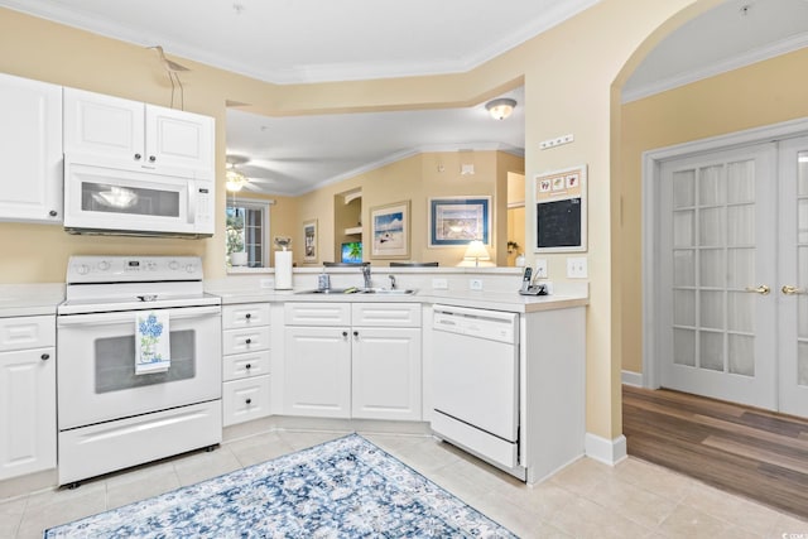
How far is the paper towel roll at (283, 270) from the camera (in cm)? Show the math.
Opposite edges: (283, 250), (283, 290)
Real span ≈ 29.4 cm
Span in the image = 290 − 250 = 40 px
Focal length ≈ 410 px
Depth = focal length × real span ÷ span in the image = 410 × 29.4 ÷ 40 = 301.4 cm
